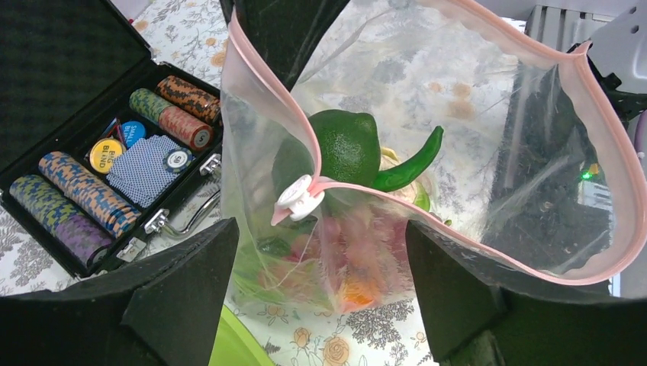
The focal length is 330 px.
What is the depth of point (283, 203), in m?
0.117
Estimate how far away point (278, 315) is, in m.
0.365
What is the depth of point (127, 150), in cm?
45.4
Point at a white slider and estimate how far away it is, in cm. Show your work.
Pixel: (297, 201)
Endpoints: (289, 186), (313, 210)
Size in pixels = sqrt((313 - 289)**2 + (210 - 186)**2) = 34 px
Real size ~ 1.2 cm
Distance = focal length * real size / size in pixels = 330 * 1.2 / 34 = 11.6 cm
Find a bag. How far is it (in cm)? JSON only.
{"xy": [423, 62], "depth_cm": 52.8}
